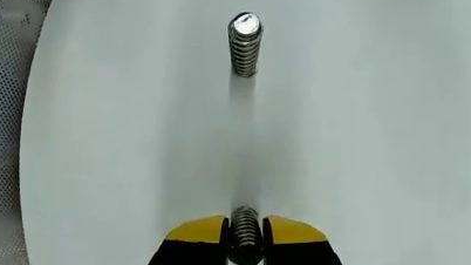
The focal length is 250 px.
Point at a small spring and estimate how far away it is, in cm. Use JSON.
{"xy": [245, 27], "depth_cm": 10.2}
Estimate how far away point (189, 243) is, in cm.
8.1
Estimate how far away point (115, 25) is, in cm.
16.3
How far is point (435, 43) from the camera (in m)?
0.162
